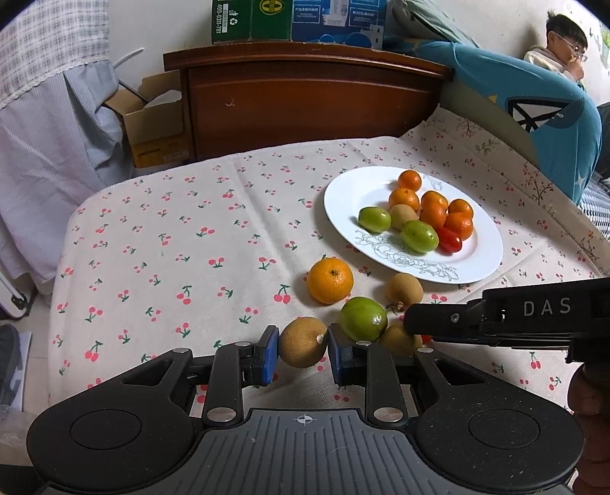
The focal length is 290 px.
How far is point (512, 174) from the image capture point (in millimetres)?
331

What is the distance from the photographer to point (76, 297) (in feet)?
0.62

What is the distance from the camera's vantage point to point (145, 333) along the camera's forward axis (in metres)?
0.18

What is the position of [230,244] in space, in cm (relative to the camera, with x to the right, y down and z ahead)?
(-6.8, -1.7, 25.1)

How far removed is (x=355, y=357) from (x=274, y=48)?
0.40 metres

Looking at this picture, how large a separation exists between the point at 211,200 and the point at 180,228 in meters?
0.05

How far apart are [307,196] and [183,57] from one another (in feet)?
0.90

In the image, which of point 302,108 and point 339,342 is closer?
point 339,342

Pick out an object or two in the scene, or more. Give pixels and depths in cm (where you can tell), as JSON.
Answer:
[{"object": "blue cushion", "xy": [533, 110]}, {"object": "green fruit", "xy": [362, 319], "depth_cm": 17.6}, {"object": "brown longan", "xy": [303, 342], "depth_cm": 13.6}, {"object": "wooden headboard", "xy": [305, 102], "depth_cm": 40.4}, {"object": "person", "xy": [564, 42]}, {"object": "open cardboard box", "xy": [152, 125], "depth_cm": 45.4}]

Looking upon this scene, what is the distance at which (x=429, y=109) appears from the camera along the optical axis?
45.4cm

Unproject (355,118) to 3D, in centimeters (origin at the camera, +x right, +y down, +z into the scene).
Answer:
(8.6, -25.1, 44.4)

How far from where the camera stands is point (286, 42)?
0.31 meters

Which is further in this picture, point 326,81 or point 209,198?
point 326,81

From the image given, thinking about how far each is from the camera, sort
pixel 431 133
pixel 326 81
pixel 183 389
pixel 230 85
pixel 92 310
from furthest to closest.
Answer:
pixel 431 133 > pixel 326 81 > pixel 230 85 > pixel 92 310 > pixel 183 389

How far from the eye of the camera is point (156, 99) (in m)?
0.56

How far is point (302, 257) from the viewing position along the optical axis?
24.3 centimetres

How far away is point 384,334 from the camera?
17.4cm

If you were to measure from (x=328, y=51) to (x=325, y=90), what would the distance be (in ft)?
0.23
